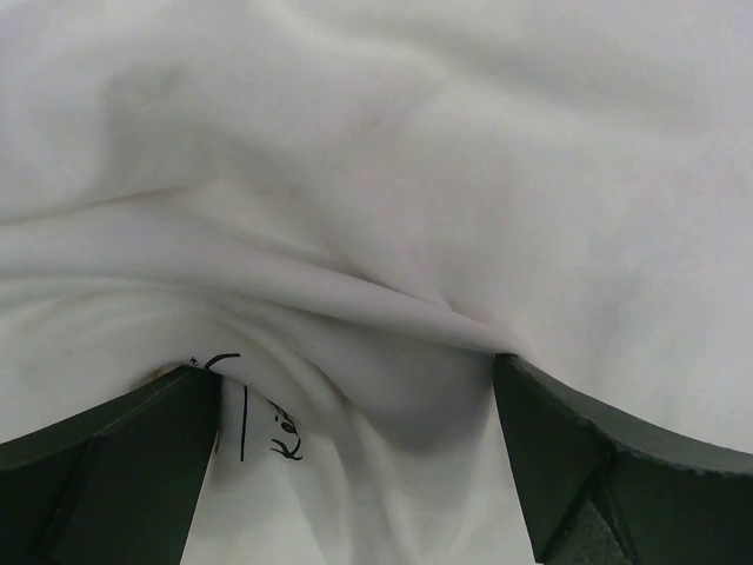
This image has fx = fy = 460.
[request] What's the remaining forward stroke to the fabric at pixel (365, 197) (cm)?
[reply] About 2.9 centimetres
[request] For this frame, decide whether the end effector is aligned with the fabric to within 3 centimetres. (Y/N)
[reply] N
